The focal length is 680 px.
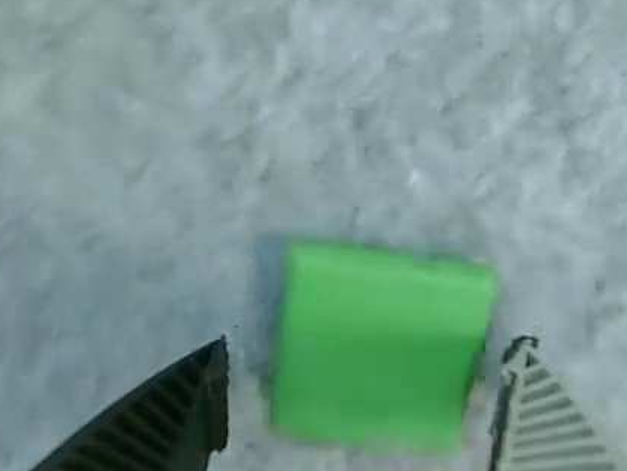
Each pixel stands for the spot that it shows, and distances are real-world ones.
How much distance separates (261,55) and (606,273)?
0.228ft

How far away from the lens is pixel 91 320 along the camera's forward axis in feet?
0.418

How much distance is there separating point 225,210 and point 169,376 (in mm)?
30

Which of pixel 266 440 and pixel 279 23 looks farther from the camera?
pixel 266 440

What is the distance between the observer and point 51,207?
121mm

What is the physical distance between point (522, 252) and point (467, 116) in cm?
2.6

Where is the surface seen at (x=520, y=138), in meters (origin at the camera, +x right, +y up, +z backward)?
(0.034, 0.016, -0.115)

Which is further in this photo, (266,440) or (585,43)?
(266,440)

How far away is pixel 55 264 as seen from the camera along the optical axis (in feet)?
0.408

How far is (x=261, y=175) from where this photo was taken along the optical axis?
4.64 inches

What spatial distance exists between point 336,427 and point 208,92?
63mm

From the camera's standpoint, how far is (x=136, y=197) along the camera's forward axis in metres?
0.120

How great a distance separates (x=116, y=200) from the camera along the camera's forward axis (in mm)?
120

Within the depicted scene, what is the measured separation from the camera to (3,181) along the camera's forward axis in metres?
0.120

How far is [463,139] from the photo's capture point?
11.5 centimetres

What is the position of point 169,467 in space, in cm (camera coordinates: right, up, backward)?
(-2.0, -3.3, -9.4)

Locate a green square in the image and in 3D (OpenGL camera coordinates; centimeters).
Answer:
[382,340], at (1.2, -1.8, -11.7)
